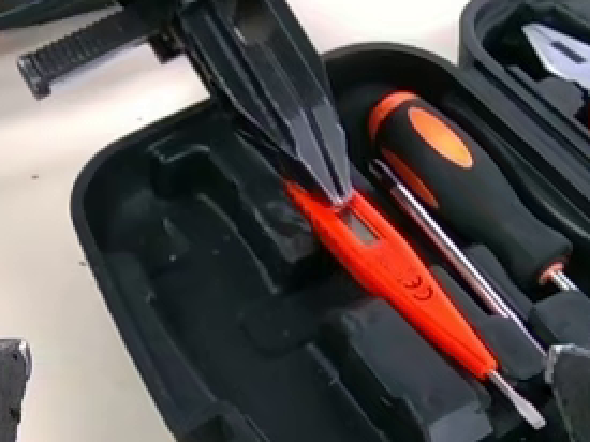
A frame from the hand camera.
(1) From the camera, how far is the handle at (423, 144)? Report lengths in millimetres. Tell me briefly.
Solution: It's roughly 268 mm from the lens.
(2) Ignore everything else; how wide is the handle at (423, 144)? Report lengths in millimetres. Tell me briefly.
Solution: I'd say 24 mm.
